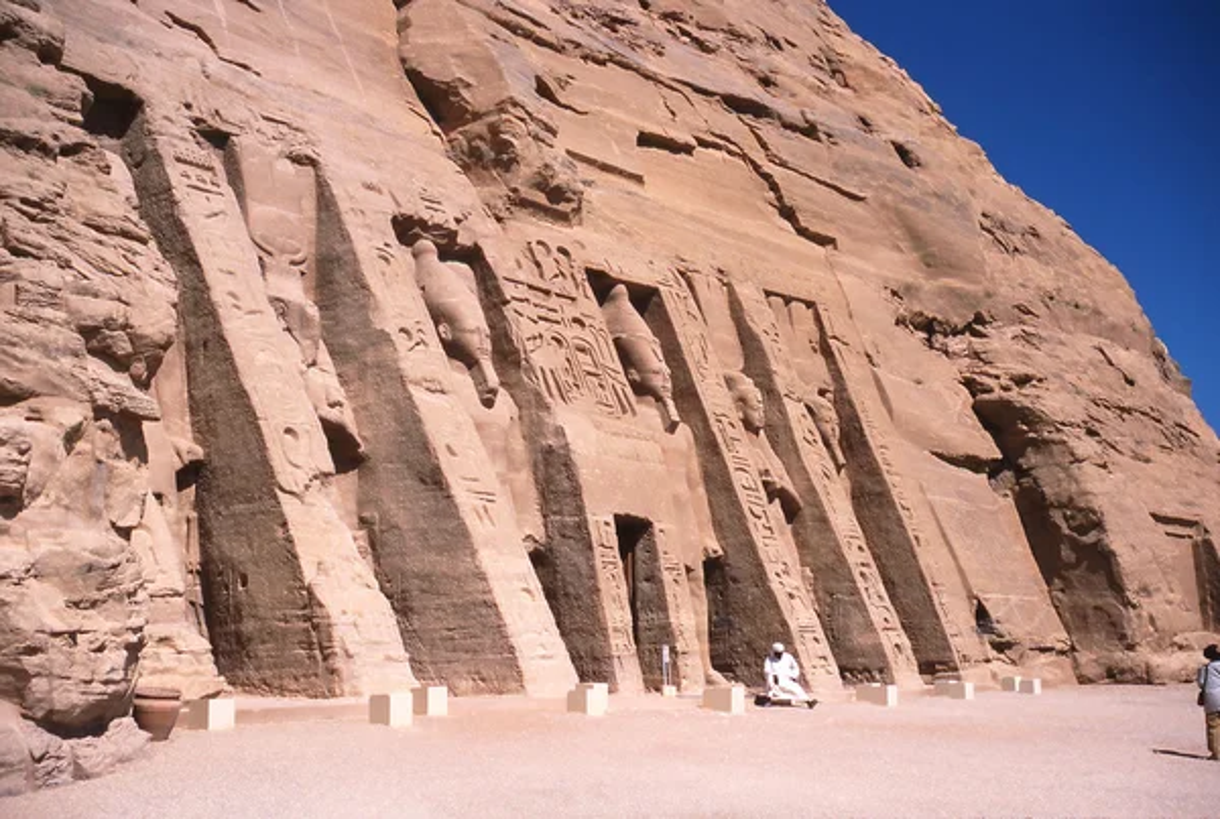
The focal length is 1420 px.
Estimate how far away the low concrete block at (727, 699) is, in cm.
1282.8
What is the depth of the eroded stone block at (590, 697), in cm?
1145.3
